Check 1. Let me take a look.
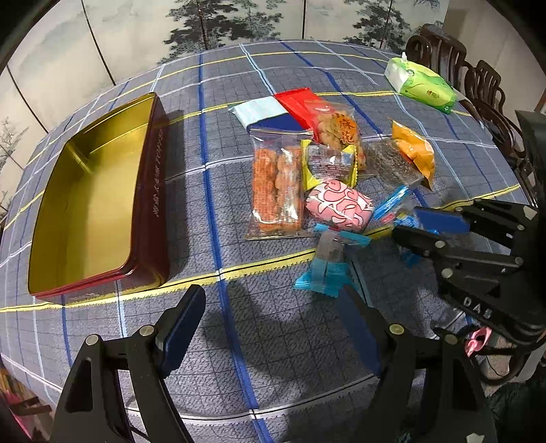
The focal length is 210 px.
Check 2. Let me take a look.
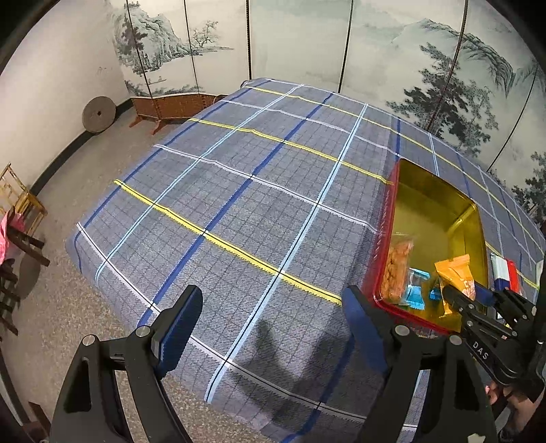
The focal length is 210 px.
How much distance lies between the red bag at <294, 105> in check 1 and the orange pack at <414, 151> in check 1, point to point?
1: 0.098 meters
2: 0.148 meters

2

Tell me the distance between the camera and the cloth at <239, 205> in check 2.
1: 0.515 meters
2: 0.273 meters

2

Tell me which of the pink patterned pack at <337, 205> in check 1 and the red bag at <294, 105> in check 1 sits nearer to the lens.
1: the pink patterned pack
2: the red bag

1

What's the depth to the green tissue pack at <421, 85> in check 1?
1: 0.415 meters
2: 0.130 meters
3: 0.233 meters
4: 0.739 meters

3

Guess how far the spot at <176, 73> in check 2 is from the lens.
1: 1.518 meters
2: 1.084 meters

2

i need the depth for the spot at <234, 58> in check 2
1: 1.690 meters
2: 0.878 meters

2

